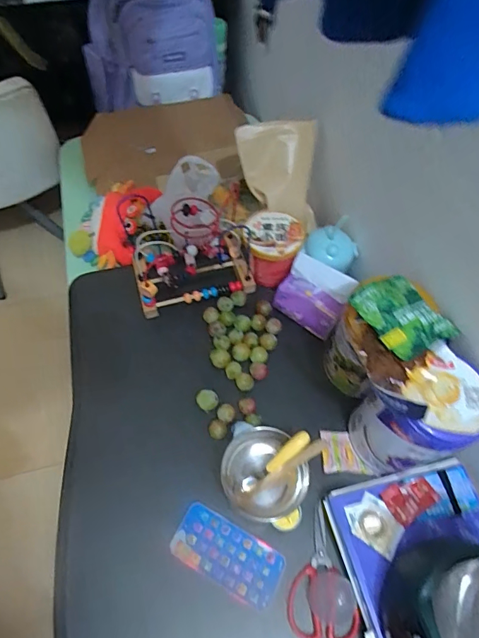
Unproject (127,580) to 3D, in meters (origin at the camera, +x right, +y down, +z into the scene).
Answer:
(-0.163, 0.379, 0.611)

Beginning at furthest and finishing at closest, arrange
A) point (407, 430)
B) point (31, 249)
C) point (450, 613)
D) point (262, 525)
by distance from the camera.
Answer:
1. point (31, 249)
2. point (262, 525)
3. point (407, 430)
4. point (450, 613)

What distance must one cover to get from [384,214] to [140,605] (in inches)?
43.18

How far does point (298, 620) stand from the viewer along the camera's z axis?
56.3 cm

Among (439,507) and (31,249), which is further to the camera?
(31,249)

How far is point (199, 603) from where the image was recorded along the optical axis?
59.3 centimetres

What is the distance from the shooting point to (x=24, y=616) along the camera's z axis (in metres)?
1.010

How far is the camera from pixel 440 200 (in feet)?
3.740

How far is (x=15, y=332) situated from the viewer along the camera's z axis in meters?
1.408

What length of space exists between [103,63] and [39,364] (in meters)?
0.951

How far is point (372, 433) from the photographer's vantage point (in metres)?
0.634

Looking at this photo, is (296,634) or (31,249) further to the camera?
(31,249)

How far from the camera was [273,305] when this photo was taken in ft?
2.682

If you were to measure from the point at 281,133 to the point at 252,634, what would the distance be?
85.5 cm

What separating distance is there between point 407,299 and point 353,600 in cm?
40.4

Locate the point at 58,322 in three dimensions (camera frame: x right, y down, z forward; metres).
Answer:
(-0.631, 0.012, 1.435)

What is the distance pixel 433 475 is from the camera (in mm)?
623

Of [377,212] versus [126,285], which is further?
[377,212]

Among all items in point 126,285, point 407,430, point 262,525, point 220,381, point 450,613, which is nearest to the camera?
point 450,613

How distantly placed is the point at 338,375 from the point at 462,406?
0.700ft

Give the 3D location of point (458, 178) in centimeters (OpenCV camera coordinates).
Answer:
(57.1, -36.7, 109.2)

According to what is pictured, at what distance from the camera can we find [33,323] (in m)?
1.422

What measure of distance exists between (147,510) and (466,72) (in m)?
0.685
